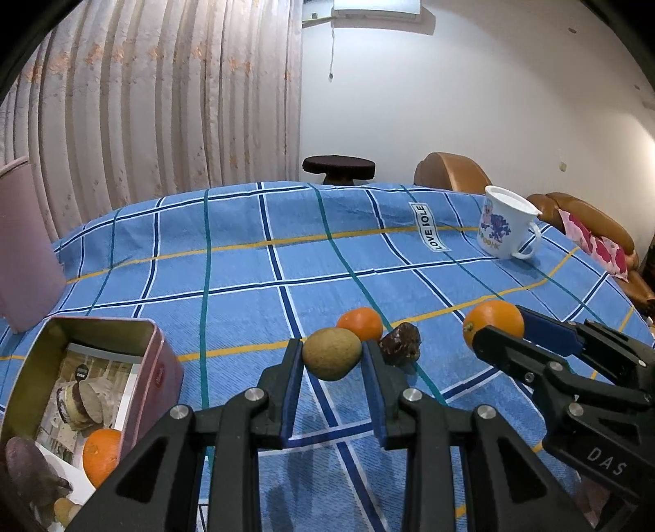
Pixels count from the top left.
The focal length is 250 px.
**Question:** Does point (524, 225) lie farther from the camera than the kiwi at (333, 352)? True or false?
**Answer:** true

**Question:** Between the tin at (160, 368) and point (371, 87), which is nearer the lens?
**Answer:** the tin at (160, 368)

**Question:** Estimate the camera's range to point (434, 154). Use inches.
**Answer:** 54.0 inches

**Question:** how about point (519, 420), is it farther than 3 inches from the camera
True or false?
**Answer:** true

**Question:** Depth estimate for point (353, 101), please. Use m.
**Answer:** 1.996 metres

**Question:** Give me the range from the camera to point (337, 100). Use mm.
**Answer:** 2012 millimetres

